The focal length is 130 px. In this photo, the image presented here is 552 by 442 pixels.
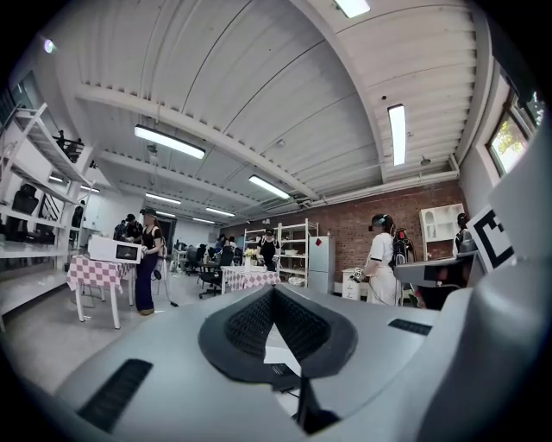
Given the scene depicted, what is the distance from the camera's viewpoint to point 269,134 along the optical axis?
185.5 centimetres

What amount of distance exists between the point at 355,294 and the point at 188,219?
6.061 metres

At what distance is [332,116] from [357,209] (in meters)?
2.395

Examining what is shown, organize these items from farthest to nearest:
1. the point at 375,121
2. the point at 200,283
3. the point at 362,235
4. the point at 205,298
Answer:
1. the point at 200,283
2. the point at 362,235
3. the point at 205,298
4. the point at 375,121

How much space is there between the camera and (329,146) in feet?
6.476

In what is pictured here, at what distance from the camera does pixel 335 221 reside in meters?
3.375

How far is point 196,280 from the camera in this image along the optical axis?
341.4cm

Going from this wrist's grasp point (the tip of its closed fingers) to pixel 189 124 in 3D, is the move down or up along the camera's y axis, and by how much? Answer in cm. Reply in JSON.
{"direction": "up", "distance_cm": 146.7}

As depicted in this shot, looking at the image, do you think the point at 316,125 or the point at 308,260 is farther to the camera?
the point at 308,260

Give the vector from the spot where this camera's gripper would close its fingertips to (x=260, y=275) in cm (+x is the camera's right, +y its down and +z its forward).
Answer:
(-15.9, 67.0, 159.9)

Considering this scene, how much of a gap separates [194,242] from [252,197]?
2.909 meters

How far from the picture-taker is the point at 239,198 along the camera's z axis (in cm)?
419.1

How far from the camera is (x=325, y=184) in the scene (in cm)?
325.4

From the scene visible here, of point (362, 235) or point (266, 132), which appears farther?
point (362, 235)

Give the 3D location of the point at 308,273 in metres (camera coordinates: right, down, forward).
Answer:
(0.920, 1.241, 3.034)

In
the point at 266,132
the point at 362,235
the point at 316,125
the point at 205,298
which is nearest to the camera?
the point at 316,125

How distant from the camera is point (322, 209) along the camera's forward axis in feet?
12.277

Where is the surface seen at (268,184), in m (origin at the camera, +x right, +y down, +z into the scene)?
(-0.052, -0.831, 2.719)

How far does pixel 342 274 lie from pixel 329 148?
288.1 centimetres

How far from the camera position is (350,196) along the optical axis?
2.917 metres

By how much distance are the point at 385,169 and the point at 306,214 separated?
2520mm

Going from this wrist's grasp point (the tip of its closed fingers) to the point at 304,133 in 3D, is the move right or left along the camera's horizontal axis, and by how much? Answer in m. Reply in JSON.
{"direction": "right", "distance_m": 0.509}

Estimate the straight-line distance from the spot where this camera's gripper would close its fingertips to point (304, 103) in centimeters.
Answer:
200.8

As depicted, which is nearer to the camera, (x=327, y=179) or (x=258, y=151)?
(x=258, y=151)

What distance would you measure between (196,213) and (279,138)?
14.685ft

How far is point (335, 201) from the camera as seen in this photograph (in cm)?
329.9

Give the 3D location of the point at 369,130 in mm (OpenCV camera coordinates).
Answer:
(1508, -1415, 1464)
